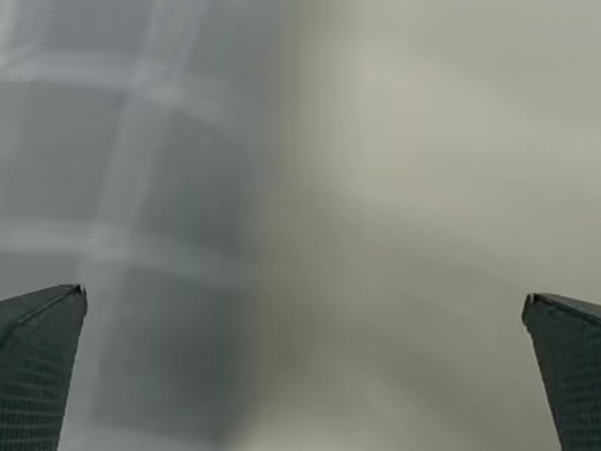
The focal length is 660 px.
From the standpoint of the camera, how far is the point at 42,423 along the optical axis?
3.14 inches

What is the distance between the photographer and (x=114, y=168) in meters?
0.176

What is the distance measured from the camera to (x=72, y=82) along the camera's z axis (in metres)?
0.190

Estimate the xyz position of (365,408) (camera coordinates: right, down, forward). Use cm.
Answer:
(1.4, 3.9, 14.0)

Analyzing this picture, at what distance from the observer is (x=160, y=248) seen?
164mm

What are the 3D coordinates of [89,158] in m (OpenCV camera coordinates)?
(-0.058, -0.018, 0.178)

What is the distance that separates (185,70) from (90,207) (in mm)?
49

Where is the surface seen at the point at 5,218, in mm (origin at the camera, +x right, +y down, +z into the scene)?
(-79, -2, 171)

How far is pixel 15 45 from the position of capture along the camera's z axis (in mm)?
199

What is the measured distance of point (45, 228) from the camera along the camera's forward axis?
0.169 metres

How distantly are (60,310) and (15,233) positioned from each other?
0.297ft

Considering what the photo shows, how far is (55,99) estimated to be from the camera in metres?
0.188

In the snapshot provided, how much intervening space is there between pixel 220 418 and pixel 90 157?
82mm

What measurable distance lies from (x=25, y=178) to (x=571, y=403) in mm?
147

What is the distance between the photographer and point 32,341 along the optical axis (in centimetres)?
7.7

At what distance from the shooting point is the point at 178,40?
0.195 meters

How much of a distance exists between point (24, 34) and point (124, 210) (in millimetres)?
74

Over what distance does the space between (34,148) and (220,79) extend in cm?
5.6
